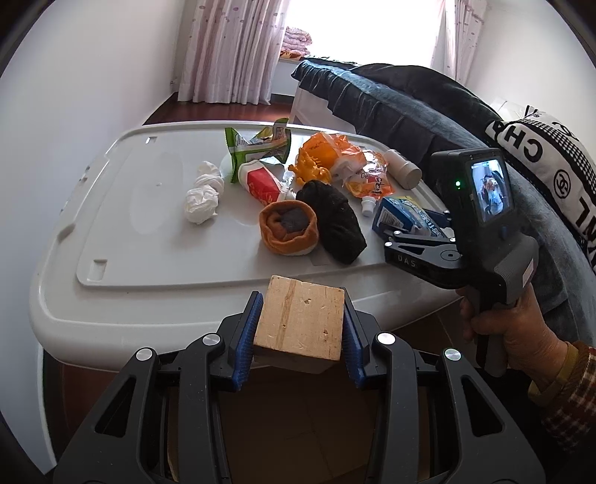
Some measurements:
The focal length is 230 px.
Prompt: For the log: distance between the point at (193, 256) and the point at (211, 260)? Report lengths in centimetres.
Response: 1.8 cm

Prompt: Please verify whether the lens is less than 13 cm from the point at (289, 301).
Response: Yes

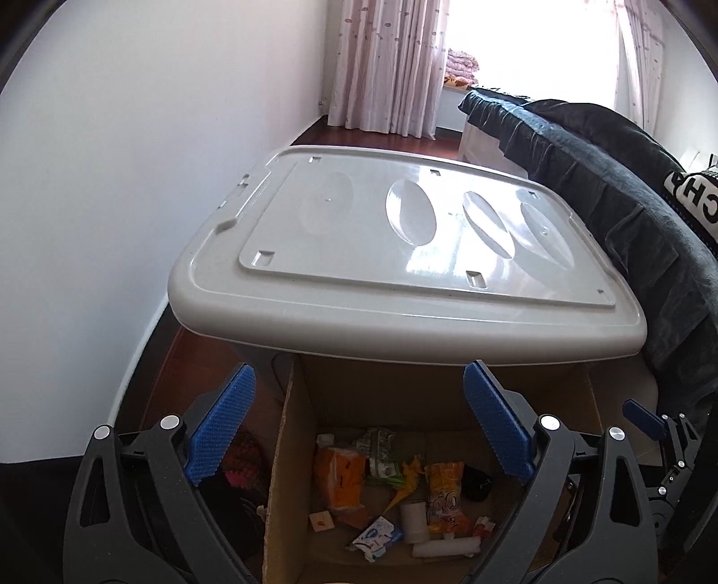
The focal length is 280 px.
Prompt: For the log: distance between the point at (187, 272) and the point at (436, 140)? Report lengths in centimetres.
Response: 207.3 cm

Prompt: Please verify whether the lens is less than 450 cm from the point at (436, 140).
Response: Yes

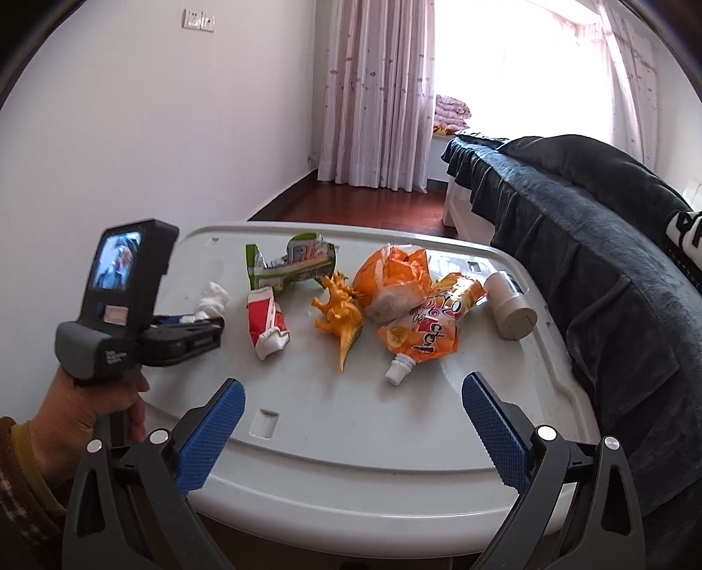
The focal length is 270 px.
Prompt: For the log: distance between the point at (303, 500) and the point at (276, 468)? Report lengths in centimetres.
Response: 3.3 cm

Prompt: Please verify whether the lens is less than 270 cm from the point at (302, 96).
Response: Yes

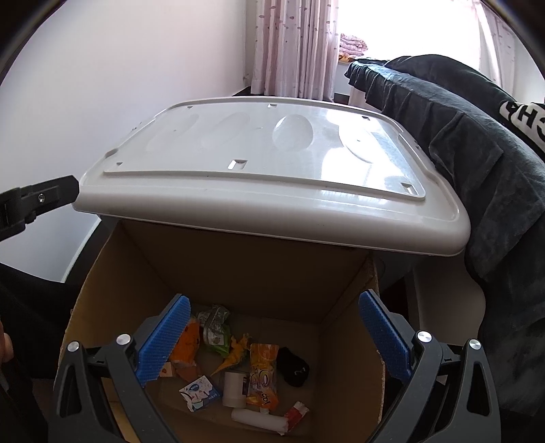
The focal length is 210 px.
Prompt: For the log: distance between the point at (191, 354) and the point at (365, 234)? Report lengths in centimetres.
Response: 39.8 cm

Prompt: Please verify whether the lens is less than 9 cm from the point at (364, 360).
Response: No

